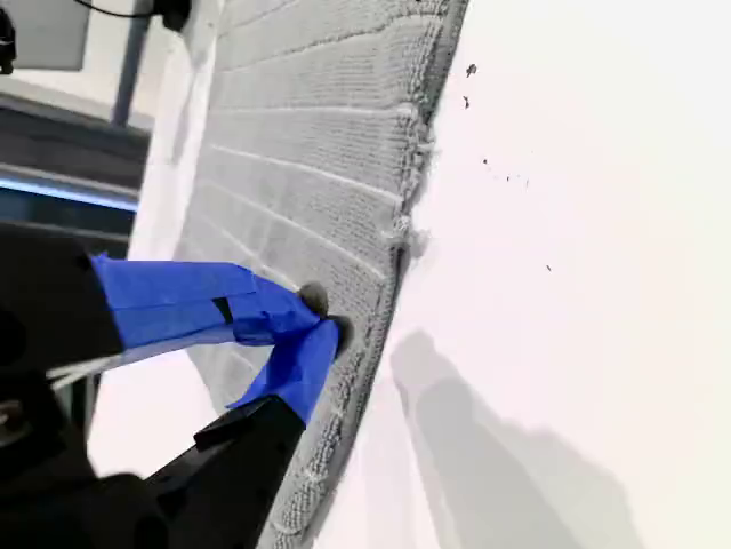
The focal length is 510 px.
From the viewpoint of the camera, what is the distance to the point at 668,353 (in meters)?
0.089

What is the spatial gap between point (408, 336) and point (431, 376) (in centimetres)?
1.5

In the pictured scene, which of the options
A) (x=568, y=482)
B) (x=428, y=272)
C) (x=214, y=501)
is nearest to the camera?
(x=214, y=501)

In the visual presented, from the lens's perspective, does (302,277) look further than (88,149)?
No

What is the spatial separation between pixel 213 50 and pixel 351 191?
1.002ft

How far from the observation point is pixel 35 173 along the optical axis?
2.077 m

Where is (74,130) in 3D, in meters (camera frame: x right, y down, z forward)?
(-1.182, -0.570, 2.076)

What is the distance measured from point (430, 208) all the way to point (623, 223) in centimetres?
5.9

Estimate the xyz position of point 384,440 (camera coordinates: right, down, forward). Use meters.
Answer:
(0.004, 0.049, 0.151)

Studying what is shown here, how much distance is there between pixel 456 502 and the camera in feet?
0.407

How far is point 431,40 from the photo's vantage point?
154 mm

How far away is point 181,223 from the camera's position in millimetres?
426

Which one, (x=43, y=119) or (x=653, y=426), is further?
(x=43, y=119)

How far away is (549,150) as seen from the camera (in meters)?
0.116

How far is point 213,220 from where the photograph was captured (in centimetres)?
33.8

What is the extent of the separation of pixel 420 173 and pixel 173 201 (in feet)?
1.238

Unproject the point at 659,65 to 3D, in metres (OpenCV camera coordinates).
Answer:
(0.054, -0.039, 0.097)

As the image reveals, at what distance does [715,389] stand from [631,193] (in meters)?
0.038

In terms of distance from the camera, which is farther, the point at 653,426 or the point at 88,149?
the point at 88,149

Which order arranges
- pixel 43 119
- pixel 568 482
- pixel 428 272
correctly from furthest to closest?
pixel 43 119, pixel 428 272, pixel 568 482

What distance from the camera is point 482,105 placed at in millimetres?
136

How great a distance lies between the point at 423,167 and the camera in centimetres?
15.3

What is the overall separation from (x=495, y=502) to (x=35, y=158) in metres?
2.417
